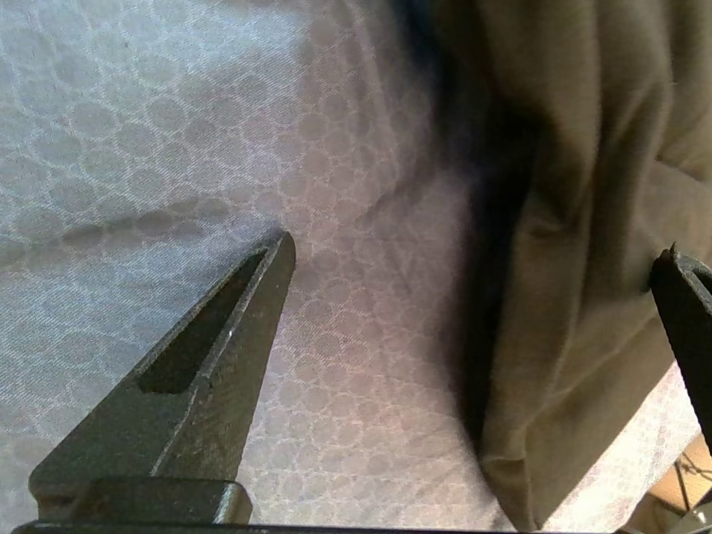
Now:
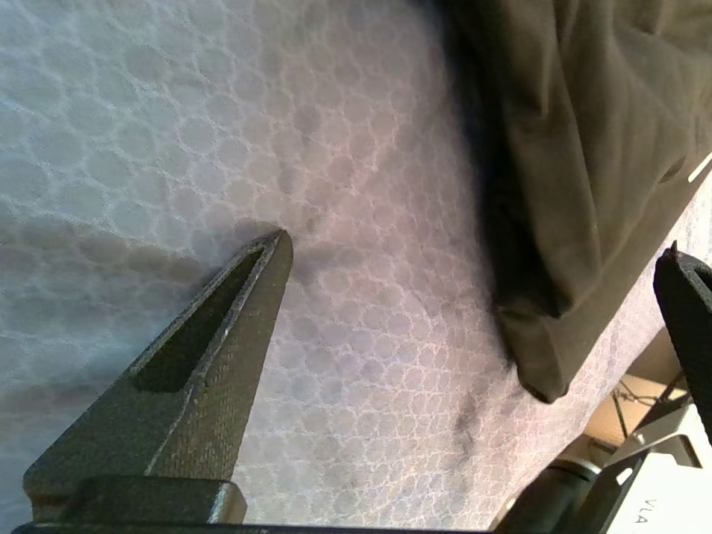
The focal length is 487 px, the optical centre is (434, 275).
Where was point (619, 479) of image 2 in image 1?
out of view
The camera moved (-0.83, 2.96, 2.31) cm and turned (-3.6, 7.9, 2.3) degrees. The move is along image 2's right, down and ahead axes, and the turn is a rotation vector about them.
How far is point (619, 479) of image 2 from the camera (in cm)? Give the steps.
Same point in image 1: out of view, so can't triangulate
Estimated depth ≈ 47.0 cm
